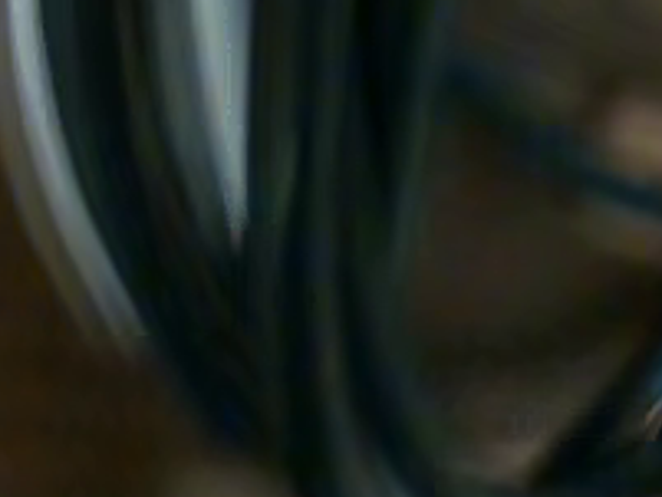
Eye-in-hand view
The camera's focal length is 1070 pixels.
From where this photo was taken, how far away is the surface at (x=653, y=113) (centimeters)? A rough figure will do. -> Approximately 12cm
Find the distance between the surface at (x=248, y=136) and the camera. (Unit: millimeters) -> Approximately 85mm
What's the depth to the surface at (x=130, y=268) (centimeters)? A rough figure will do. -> Approximately 9cm
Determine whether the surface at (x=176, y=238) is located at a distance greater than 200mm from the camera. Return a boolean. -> False
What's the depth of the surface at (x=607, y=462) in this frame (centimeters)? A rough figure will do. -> Approximately 11cm
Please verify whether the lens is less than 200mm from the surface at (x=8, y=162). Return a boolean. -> True
